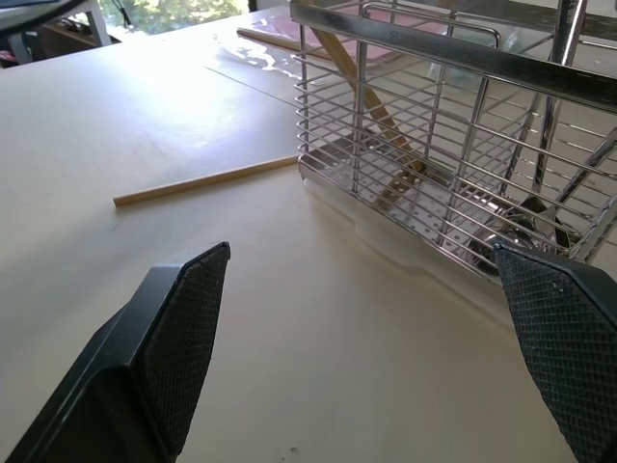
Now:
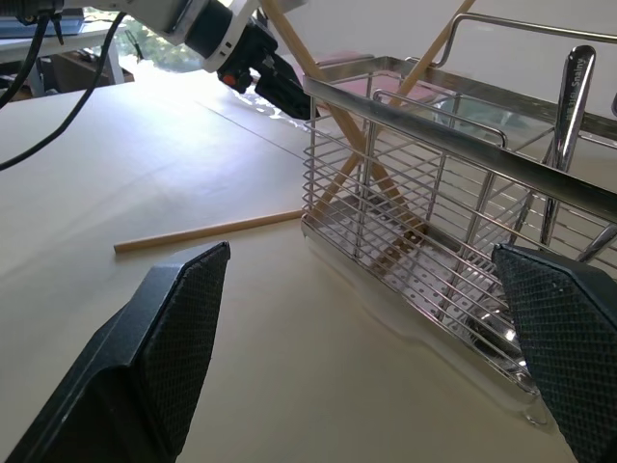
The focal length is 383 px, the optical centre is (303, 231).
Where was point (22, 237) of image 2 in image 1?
[23, 198]
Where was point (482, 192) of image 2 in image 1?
[478, 103]
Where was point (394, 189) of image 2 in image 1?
[391, 122]
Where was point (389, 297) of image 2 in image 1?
[391, 230]
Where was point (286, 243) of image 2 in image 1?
[286, 187]
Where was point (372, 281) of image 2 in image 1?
[372, 215]
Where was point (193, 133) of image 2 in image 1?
[185, 89]
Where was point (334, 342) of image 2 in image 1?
[337, 275]
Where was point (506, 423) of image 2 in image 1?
[509, 338]
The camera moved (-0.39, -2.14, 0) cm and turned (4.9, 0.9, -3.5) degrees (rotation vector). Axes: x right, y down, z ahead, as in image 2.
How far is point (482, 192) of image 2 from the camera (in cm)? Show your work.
In image 1: (478, 103)
Lens distortion: small
With the camera's turn undone = (478, 103) rotated by (-4.9, -0.9, 3.5) degrees = (473, 150)
Shift in y = 150 − 192 = -42 px
Pixels from centre = 150 − 231 = -81 px
Depth = (focal length × move down − pixels from centre × move ahead) ÷ shift = (383 × (-2.14) − (-81) × 0) ÷ (-42) = (-819.62 − 0) ÷ (-42) = -819.62 ÷ (-42) = 19.5 cm
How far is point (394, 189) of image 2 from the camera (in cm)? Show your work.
In image 1: (391, 122)
Lens distortion: small
With the camera's turn undone = (391, 122) rotated by (-4.9, -0.9, 3.5) degrees = (388, 162)
Shift in y = 162 − 189 = -27 px
Pixels from centre = 162 − 231 = -69 px
Depth = (focal length × move down − pixels from centre × move ahead) ÷ shift = (383 × (-2.14) − (-69) × 0) ÷ (-27) = (-819.62 − 0) ÷ (-27) = -819.62 ÷ (-27) = 30.4 cm
